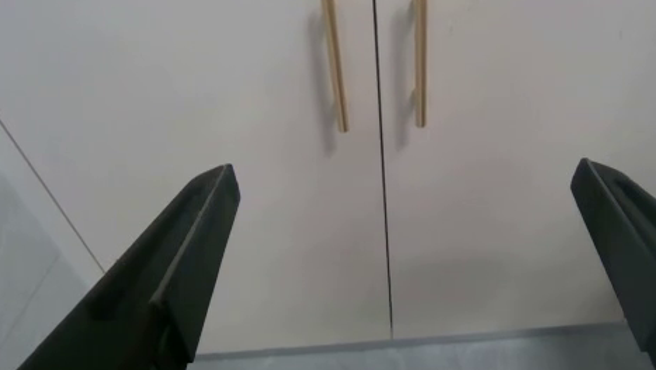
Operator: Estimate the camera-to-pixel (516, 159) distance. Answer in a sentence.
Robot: Seen from the camera, pixel (516, 159) lies at a depth of 51.5 cm.
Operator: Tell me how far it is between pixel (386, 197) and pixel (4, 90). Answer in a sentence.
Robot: A straight line from pixel (386, 197) to pixel (4, 90) would be 40.8 cm long.
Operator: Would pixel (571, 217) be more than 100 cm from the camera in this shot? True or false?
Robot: false
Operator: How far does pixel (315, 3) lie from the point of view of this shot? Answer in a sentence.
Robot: The depth of pixel (315, 3) is 40.6 cm.
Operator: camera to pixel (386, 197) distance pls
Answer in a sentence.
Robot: The distance from the camera to pixel (386, 197) is 55.2 cm.
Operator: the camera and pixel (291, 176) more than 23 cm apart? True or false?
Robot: true
